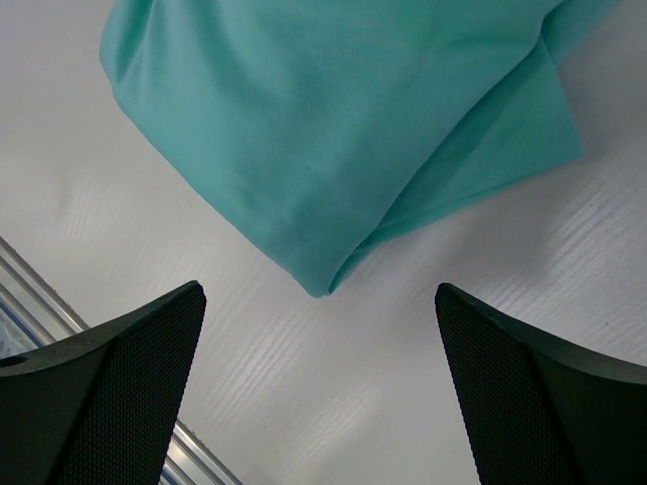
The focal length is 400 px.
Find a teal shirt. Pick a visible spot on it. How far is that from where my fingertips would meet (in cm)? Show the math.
Where the fingertips would meet: at (317, 290), depth ≈ 14.9 cm
Teal shirt: at (336, 125), depth ≈ 15.4 cm
Forward = object depth - fingertip depth = 15.4 - 14.9 = 0.5 cm
Right of the fingertips ≈ 0.7 cm
Down from the fingertips ≈ -6.3 cm
Distance = √(forward² + right² + down²) = √(0.5² + 0.7² + (-6.3)²) = 6.4 cm
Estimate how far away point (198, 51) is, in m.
0.167
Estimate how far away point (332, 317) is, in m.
0.223
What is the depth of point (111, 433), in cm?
8.5
